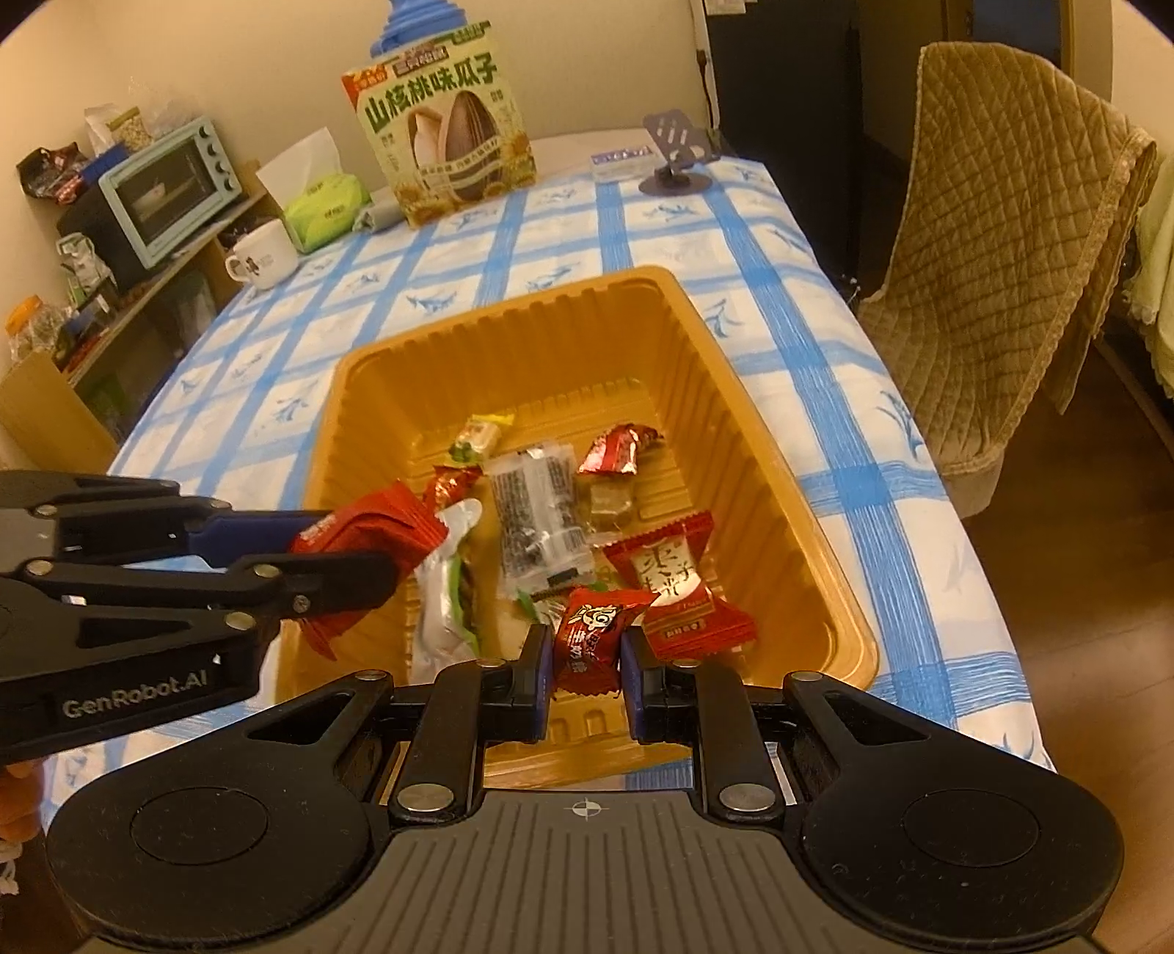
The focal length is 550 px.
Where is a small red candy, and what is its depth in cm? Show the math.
Position in the image: (594, 635)
Opposite edges: (577, 695), (614, 590)
Span in pixels = sqrt((614 - 577)^2 + (695 - 590)^2) = 111 px
Actual span ≈ 3.0 cm
Depth = focal length * actual span / span in pixels = 550 * 3.0 / 111 = 14.9 cm
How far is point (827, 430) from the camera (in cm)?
28.9
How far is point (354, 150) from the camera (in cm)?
114.8
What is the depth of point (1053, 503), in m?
0.985
